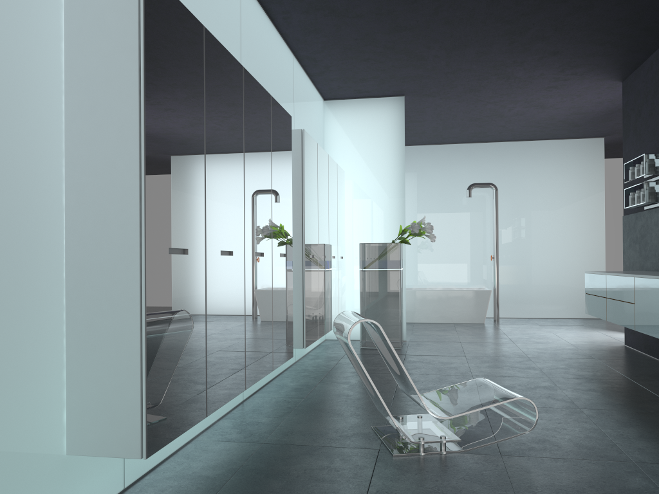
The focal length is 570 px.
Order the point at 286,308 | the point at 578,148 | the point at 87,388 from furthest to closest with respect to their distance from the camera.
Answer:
the point at 578,148, the point at 286,308, the point at 87,388

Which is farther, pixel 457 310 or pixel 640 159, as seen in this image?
pixel 457 310

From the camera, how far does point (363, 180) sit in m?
8.88

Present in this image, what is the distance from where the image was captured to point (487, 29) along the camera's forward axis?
6.31 meters

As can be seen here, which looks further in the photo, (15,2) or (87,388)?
(87,388)

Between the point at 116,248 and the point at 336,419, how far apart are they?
98.5 inches

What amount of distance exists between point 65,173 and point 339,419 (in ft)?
9.16

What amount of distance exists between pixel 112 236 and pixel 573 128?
10.5m

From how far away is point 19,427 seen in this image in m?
2.32

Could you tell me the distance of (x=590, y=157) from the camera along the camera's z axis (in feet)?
39.0

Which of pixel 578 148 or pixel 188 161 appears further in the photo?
pixel 578 148

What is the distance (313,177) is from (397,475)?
3665 mm

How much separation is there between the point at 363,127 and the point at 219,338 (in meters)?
6.14

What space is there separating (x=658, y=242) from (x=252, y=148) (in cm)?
539

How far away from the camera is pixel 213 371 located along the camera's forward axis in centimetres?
333

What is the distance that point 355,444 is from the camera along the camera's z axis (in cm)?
383

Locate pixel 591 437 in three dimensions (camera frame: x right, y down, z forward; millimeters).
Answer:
(1812, 1236, 3952)

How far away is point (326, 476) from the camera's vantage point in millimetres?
3275

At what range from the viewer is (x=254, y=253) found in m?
4.11

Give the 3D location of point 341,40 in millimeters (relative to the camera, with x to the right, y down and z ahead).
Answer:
(137, -2528, 6576)

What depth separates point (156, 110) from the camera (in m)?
2.65

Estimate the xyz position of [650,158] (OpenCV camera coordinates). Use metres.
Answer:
(3.76, -1.18, 6.67)

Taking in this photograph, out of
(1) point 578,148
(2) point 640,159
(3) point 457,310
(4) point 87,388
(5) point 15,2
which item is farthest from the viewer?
(1) point 578,148
